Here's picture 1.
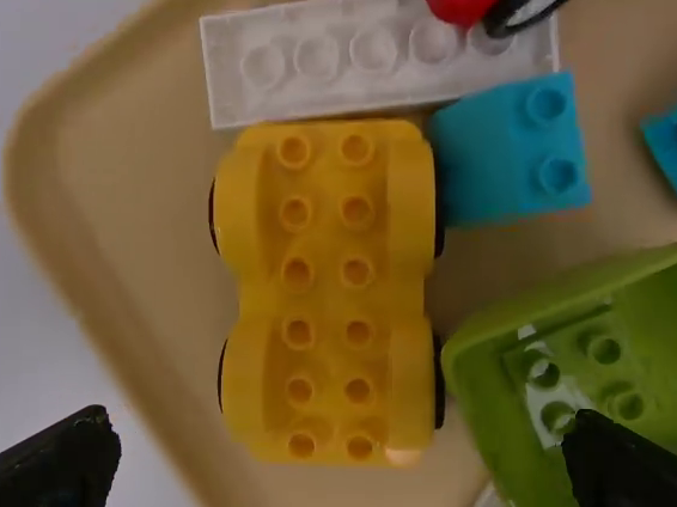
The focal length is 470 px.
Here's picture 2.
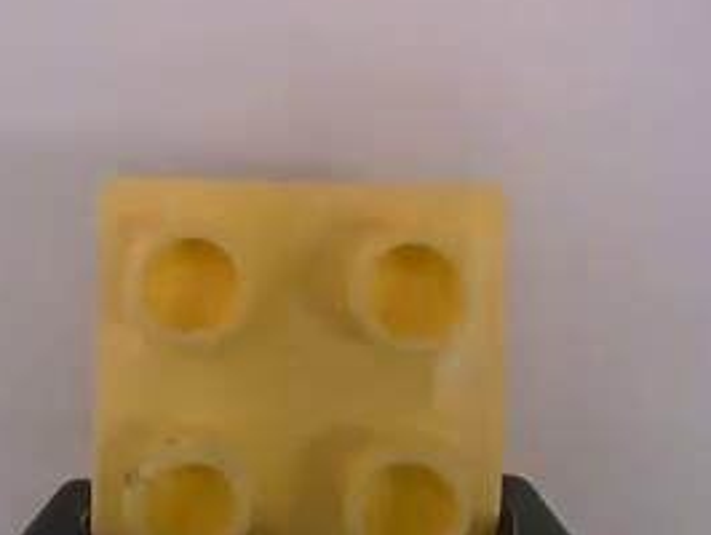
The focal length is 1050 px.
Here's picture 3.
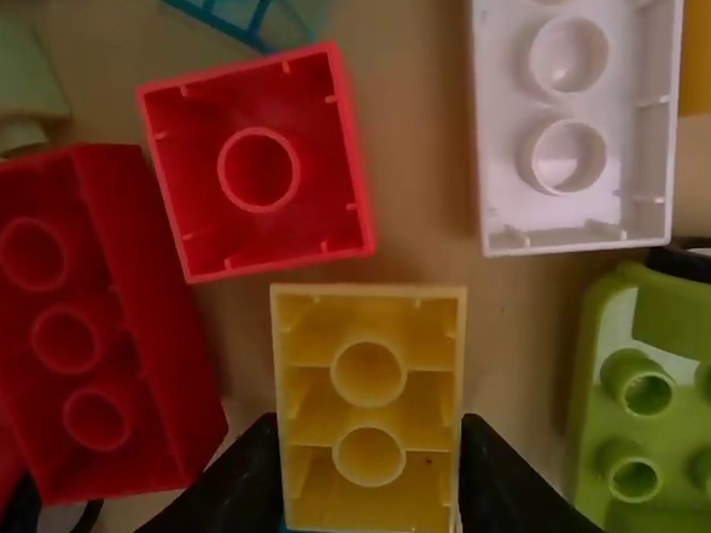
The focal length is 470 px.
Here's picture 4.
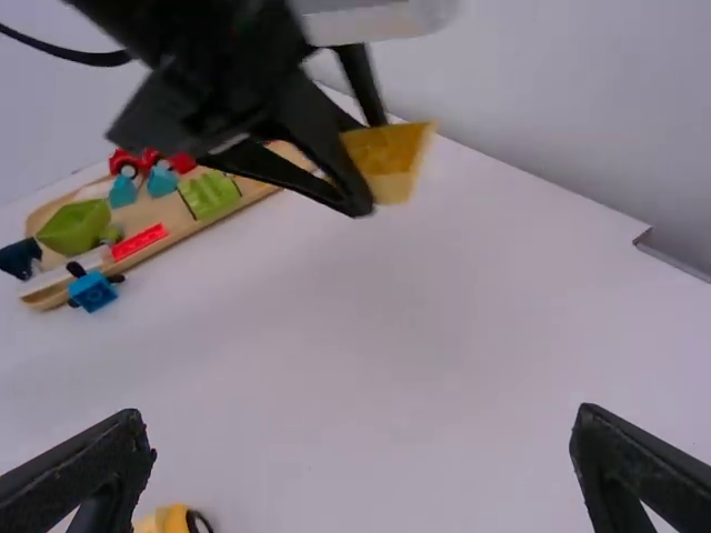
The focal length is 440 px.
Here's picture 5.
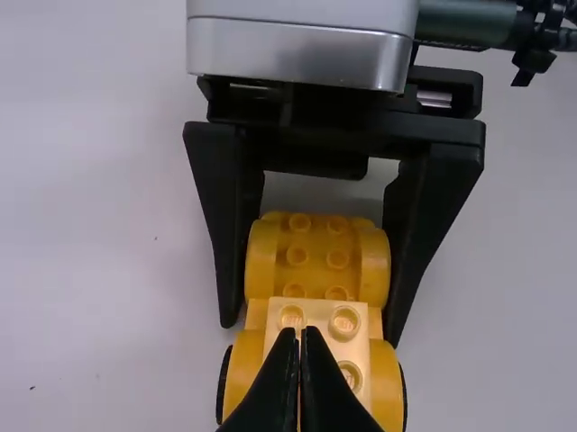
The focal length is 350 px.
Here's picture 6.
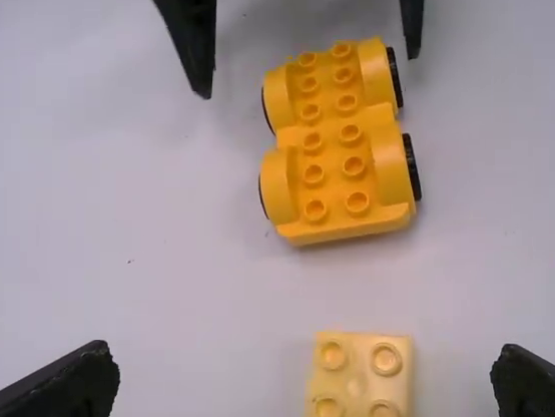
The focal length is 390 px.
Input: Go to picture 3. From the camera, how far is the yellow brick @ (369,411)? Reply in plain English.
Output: Its depth is about 8.4 centimetres.
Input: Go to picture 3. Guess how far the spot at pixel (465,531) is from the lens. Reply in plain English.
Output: 8.7 centimetres, roughly.
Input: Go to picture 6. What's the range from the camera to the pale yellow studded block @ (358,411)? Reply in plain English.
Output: About 11.2 centimetres.
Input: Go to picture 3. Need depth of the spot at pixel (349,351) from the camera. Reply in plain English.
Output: It's about 8.4 centimetres away.
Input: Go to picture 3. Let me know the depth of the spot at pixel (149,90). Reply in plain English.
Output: I'd say 7.2 centimetres.
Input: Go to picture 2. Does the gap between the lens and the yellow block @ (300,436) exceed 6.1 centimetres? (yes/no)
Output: yes
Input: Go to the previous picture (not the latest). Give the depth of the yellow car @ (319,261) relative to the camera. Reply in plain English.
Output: The depth is 13.2 centimetres.
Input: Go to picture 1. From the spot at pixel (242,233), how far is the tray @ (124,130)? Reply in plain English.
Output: Straight line: 6.5 centimetres.
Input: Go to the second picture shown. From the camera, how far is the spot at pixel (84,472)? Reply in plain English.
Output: Its depth is about 11.4 centimetres.
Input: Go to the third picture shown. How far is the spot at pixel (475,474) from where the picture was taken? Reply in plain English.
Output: 7.8 centimetres or so.
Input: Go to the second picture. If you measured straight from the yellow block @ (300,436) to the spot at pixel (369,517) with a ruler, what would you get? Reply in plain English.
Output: Estimated: 0.8 centimetres.
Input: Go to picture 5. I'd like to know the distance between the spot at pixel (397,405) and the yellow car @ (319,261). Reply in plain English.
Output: Somewhere around 5.3 centimetres.
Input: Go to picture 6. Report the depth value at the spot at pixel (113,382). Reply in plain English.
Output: It's 9.6 centimetres away.
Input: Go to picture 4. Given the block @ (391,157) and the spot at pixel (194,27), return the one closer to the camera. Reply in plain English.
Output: The closer one is the spot at pixel (194,27).
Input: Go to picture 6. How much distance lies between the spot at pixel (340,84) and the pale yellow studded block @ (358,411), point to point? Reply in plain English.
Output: Close to 12.9 centimetres.
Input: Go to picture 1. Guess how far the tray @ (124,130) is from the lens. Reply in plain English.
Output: Roughly 15.3 centimetres from the viewpoint.
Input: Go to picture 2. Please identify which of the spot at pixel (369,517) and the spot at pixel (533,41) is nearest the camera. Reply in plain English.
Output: Closer: the spot at pixel (369,517)
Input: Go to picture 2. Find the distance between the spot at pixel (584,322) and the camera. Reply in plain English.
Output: The camera is 11.3 centimetres from the spot at pixel (584,322).
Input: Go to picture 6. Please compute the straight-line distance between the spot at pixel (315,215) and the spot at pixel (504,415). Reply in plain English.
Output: My estimate is 8.7 centimetres.
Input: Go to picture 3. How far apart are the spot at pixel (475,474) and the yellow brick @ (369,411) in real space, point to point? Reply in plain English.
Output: My estimate is 2.1 centimetres.
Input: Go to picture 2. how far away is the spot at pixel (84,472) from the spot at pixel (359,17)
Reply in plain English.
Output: It comes to 5.7 centimetres.
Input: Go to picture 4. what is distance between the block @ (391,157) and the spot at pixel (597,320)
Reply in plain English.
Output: roughly 21.0 centimetres
